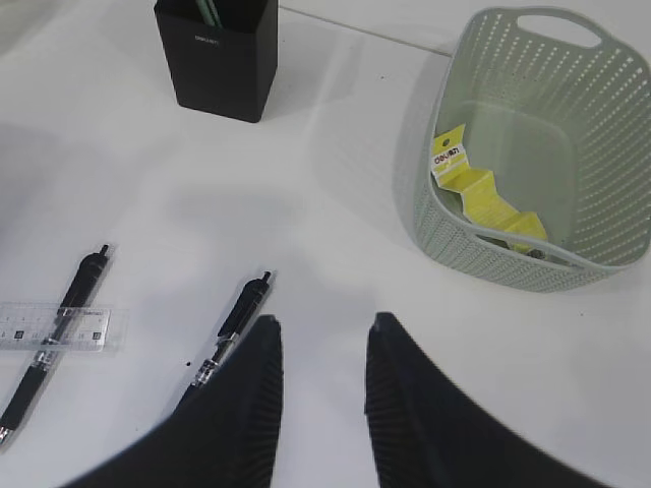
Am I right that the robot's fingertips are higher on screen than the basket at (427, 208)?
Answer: No.
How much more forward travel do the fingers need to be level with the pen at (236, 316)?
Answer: Approximately 19.7 centimetres.
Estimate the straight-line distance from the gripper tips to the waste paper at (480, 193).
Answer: Approximately 32.4 centimetres.
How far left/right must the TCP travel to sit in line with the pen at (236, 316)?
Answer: Approximately 5.7 centimetres left.
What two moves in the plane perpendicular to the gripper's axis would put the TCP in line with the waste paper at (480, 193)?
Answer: The gripper should go 13.6 centimetres right and 7.5 centimetres down.
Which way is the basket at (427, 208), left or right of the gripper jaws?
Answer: That's right.
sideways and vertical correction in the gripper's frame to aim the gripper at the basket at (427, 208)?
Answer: In the end effector's frame, pointing the fingers straight at the basket at (427, 208) calls for a shift of 7.6 centimetres right and 5.8 centimetres down.
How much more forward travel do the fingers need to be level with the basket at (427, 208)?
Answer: 21.2 centimetres.
